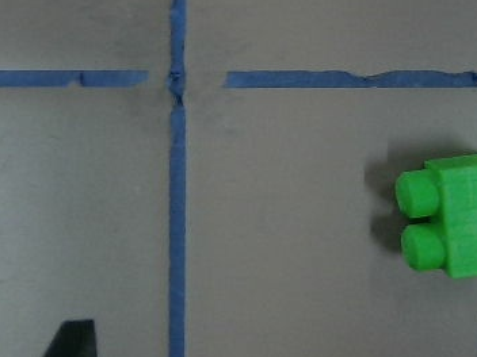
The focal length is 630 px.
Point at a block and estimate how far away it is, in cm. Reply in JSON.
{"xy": [454, 199], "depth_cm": 34.6}
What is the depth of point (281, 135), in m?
0.375
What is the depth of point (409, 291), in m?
0.385
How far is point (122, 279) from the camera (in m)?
0.384
